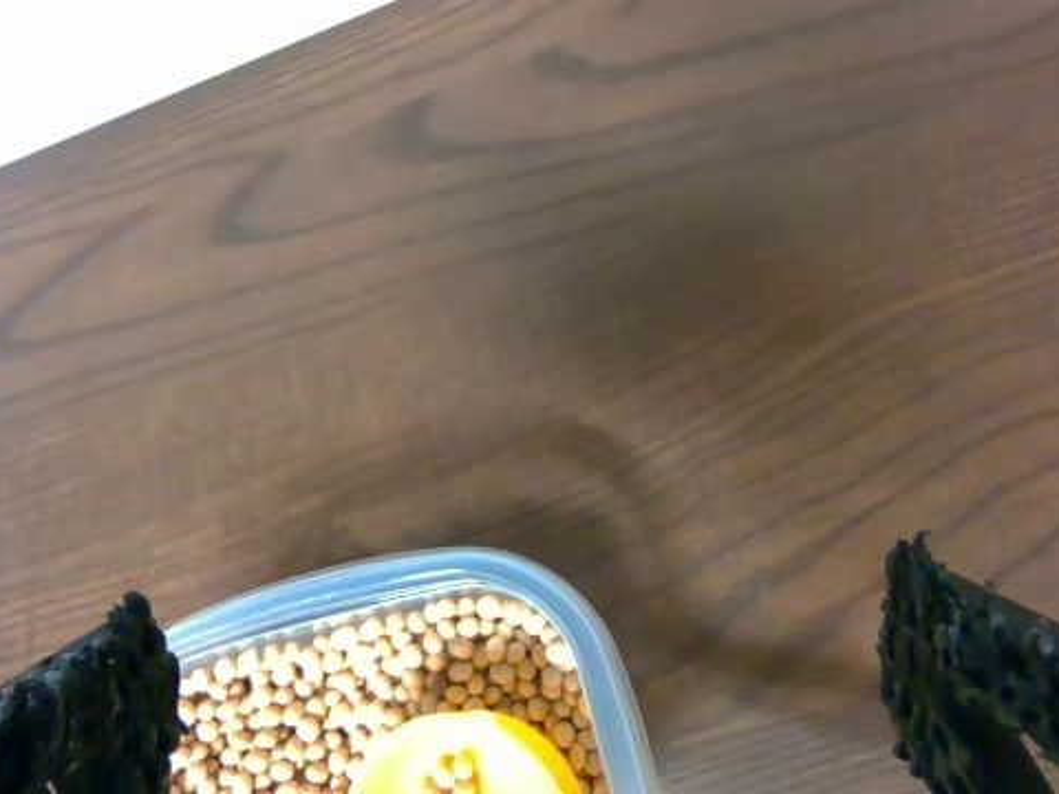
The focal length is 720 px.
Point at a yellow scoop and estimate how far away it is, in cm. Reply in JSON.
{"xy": [422, 750], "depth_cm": 18.3}
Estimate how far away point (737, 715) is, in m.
0.233
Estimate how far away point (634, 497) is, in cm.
26.0
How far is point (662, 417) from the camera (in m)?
0.266
